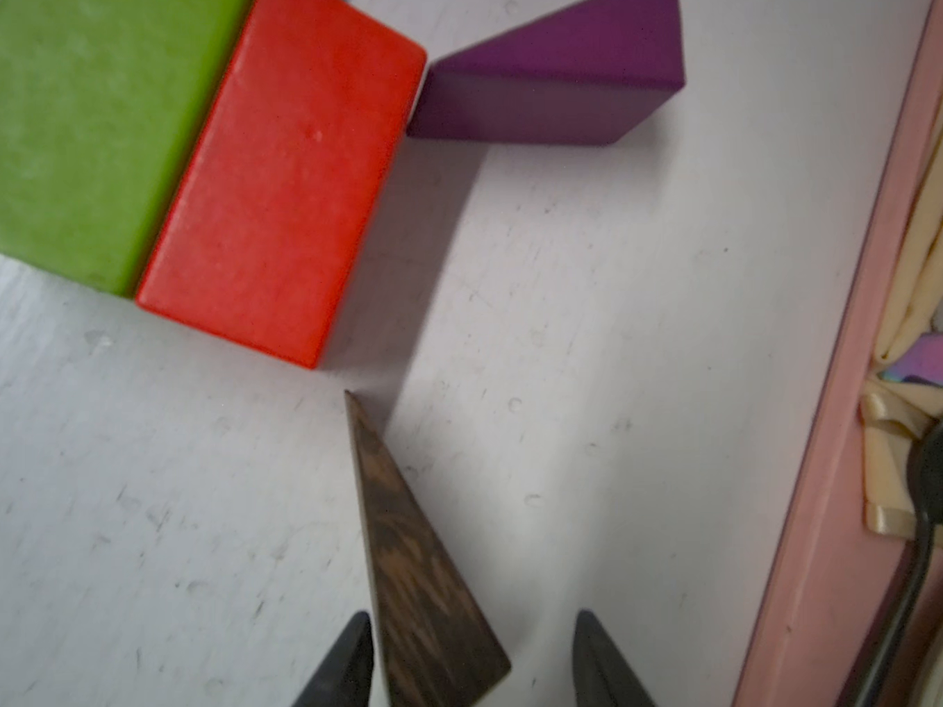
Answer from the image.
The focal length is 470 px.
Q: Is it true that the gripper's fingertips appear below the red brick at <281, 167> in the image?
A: Yes.
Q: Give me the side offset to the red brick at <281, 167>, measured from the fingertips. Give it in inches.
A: Left 1.3 inches.
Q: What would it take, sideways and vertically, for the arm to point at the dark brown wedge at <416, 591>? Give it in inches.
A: Left 0.4 inches, up 0.6 inches.
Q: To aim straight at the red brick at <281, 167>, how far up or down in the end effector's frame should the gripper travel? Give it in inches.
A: Up 3.2 inches.
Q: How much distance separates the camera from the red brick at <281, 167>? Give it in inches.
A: 3.1 inches.
